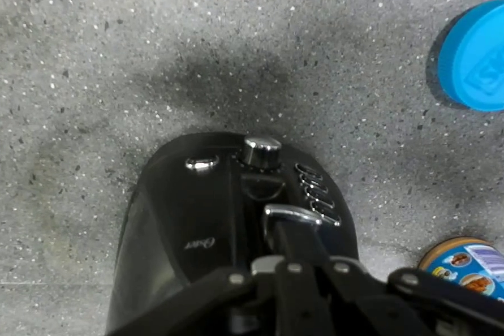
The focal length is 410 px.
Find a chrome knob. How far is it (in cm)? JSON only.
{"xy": [260, 150], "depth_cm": 23.7}
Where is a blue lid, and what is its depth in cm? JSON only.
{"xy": [501, 46], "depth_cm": 27.6}
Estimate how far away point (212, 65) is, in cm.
28.4
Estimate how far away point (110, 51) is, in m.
0.28
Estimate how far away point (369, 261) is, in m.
0.38
